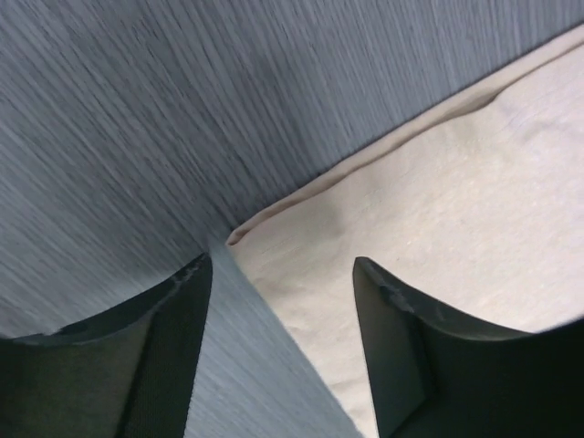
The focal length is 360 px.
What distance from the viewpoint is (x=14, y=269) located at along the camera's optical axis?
12.7 cm

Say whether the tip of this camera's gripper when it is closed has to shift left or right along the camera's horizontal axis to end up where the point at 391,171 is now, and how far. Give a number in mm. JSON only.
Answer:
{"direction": "right", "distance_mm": 47}

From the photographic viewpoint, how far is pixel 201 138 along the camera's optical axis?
130 millimetres

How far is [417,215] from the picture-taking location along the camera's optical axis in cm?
17.7

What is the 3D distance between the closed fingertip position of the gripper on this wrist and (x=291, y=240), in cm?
1.4

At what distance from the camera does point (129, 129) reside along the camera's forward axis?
12.2cm

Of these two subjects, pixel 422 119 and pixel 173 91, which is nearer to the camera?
pixel 173 91

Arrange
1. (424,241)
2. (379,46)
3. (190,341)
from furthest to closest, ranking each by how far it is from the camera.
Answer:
(424,241), (379,46), (190,341)

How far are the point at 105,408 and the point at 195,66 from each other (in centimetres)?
10.3

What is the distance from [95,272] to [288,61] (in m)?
0.108

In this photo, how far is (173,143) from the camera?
12.8cm

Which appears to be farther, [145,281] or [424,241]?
[424,241]

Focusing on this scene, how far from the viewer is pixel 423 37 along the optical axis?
143 mm

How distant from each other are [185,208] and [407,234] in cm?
10.7

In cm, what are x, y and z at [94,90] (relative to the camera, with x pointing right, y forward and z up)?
(-6.4, 11.4, 4.2)

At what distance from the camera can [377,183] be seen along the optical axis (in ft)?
0.527

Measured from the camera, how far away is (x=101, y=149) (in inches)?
4.78

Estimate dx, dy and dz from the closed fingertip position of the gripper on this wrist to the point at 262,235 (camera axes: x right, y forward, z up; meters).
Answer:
(-0.010, 0.004, 0.012)

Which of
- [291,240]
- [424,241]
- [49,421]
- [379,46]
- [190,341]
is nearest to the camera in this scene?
[49,421]

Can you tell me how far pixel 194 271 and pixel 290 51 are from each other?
8.5 centimetres

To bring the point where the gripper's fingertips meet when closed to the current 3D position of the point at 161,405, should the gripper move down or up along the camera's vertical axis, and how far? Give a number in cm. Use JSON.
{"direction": "down", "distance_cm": 2.8}

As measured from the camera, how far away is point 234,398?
0.607ft

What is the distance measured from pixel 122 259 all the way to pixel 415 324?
0.111m

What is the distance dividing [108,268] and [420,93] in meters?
0.146

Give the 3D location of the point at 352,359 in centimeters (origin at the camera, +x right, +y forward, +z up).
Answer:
(3.4, 20.2, -7.9)

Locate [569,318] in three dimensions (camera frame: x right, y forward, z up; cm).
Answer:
(20.4, 26.1, -7.2)

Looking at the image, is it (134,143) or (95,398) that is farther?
(134,143)
